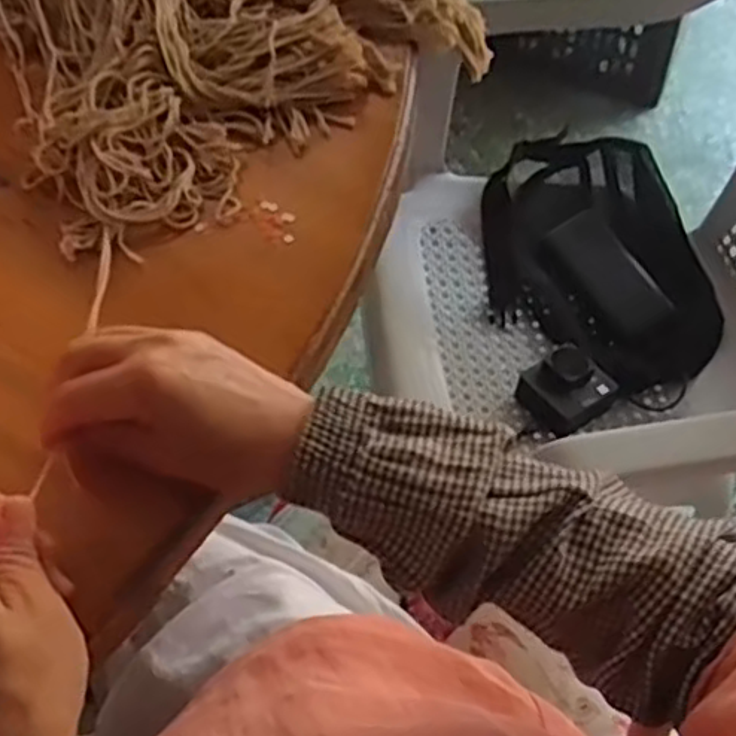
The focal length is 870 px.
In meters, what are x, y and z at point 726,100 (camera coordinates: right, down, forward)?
(0.675, -0.488, 1.689)

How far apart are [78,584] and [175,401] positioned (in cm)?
9.6

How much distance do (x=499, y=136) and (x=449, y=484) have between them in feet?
4.69

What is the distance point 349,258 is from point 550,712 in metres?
0.31

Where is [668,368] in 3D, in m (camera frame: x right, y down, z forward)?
(0.317, 0.003, 0.903)

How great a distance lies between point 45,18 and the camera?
0.60m

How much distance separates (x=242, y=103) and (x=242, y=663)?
331mm

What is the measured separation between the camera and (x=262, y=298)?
1.598ft

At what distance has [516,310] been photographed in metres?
0.95

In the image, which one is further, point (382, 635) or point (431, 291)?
point (431, 291)

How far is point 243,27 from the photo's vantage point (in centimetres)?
57.5

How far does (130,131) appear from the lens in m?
0.54

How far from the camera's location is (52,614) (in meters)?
0.34

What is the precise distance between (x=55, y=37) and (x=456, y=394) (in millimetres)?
452

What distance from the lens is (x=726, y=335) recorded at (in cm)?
90.9

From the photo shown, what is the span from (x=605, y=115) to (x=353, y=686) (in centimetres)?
143.6

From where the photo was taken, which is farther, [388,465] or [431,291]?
[431,291]

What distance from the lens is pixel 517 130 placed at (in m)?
1.71

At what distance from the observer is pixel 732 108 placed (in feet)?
5.47

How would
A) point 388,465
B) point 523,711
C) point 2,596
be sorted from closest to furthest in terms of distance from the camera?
1. point 2,596
2. point 388,465
3. point 523,711

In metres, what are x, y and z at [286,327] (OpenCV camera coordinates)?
(-0.041, -0.018, 0.476)

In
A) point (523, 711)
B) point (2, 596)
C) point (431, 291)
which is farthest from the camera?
point (431, 291)

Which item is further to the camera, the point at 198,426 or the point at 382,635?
the point at 382,635
